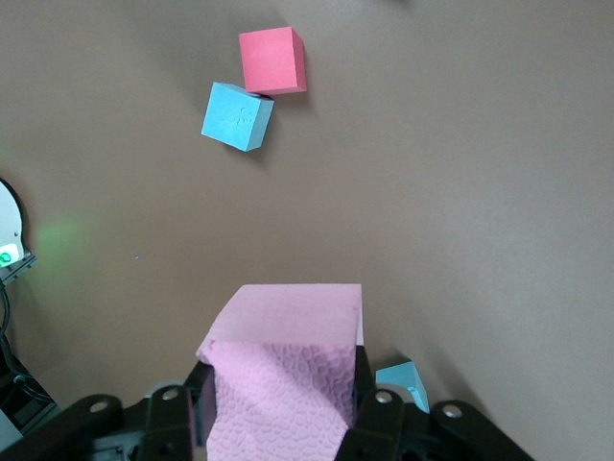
How far back from the lens is pixel (x=360, y=421) (centimetres)? A rough figure will do. Answer in JSON.
=> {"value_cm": 10}
Work out how far the tilted pink block near (x=287, y=317) is from the camera's viewpoint. I need it in centimetres. A rough figure will do. Answer in JSON.
=> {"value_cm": 15}
If I'm looking through this camera, how far away is pixel (x=531, y=370) (centimetres)? A rough figure will do. Answer in JSON.
=> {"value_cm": 53}
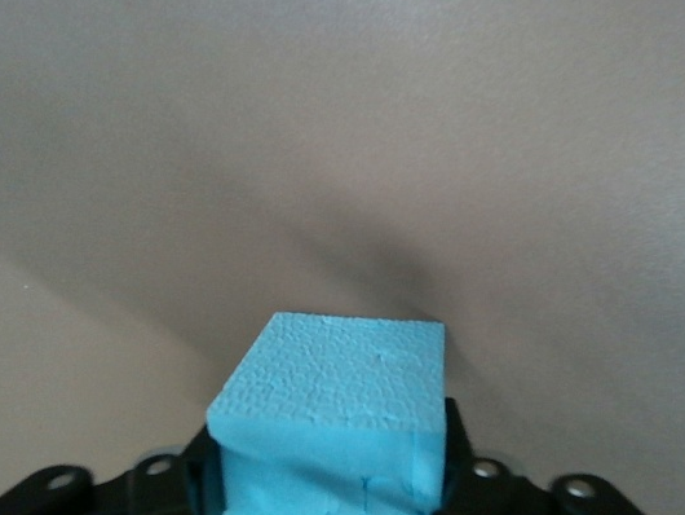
How far back from the lens is pixel (x=42, y=137) (centimetres)? A rough figure will do. Answer in JSON.
=> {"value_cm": 18}
Work out how far the block near (x=331, y=431) is from the camera's viewpoint. I need it in centimetres. A rough figure will do. Answer in JSON.
=> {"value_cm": 12}
If I'm looking through this camera, how far away is pixel (x=98, y=306) (centimetres)? A rough figure will do. Answer in JSON.
=> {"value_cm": 20}
